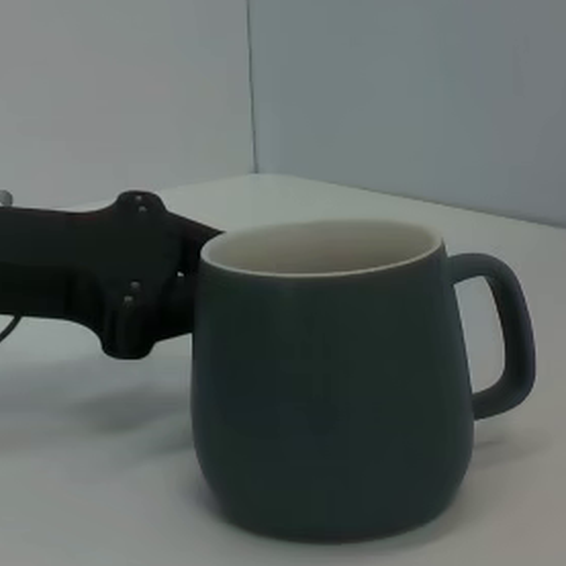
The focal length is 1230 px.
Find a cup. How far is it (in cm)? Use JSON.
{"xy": [336, 409], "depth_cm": 38.3}
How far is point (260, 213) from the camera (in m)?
0.901
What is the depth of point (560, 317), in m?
0.606
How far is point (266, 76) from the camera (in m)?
1.042
